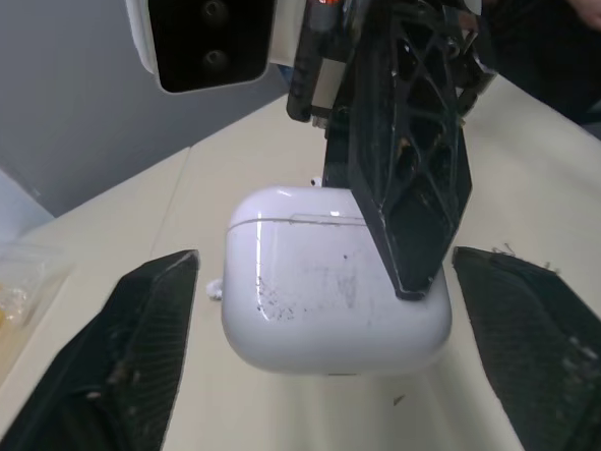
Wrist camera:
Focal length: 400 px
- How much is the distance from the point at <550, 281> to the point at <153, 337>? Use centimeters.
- About 7.1 centimeters.
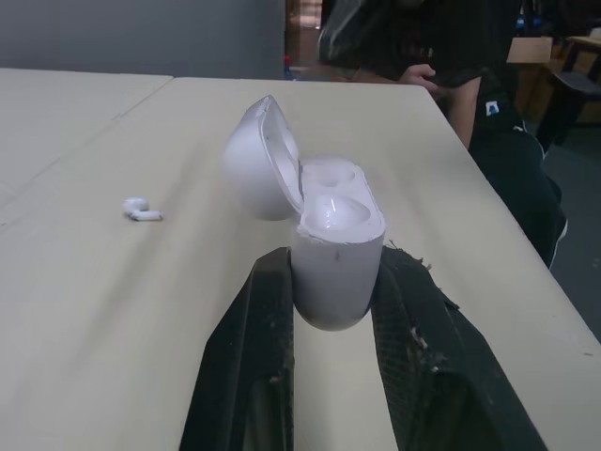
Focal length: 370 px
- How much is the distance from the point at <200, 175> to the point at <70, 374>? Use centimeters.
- About 18.8 centimeters.
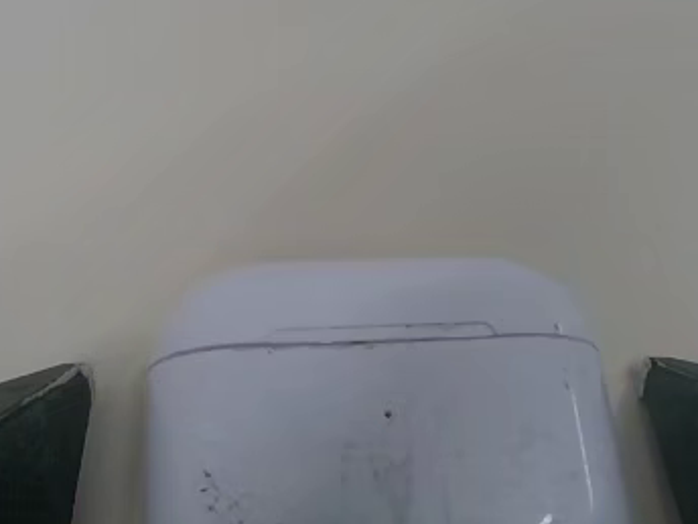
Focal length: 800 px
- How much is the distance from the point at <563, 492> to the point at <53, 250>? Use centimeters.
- About 7.2 centimeters.
